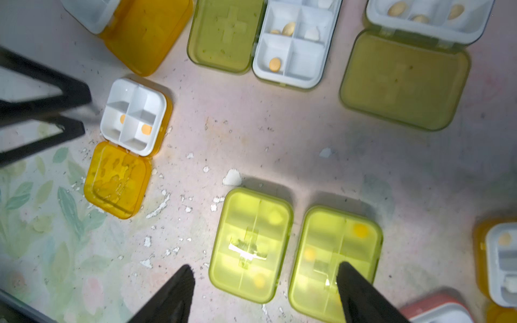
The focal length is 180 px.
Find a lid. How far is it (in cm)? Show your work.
Location: (255, 222)
Edge pixels: (237, 296), (262, 194)
Size in the image = √((262 - 237)² + (296 - 194)²) = 105 px
True size ≈ 9.7 cm
Distance from the camera = focal length × true size / size in the image = 180 × 9.7 / 105 = 16.6 cm
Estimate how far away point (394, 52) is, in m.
0.171
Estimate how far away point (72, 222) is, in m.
0.229
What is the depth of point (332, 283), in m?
0.165
